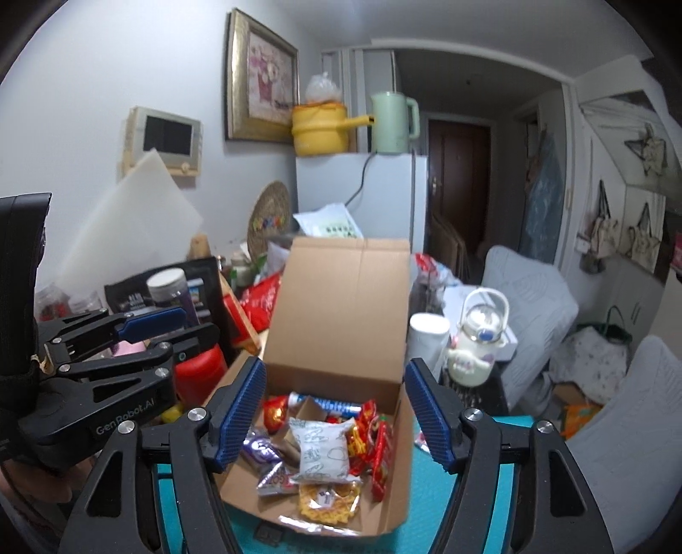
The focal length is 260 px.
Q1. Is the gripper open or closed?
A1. The gripper is open.

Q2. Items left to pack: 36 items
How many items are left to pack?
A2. There are 36 items left to pack.

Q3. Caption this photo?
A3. Gripper arms reach toward an open cardboard box of snacks in a cluttered room.

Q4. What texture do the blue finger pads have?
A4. Ridged

Q5. The point at 428,340 vs the yellow noodle pack at 326,500, which is nearer the lens?
A5. the yellow noodle pack

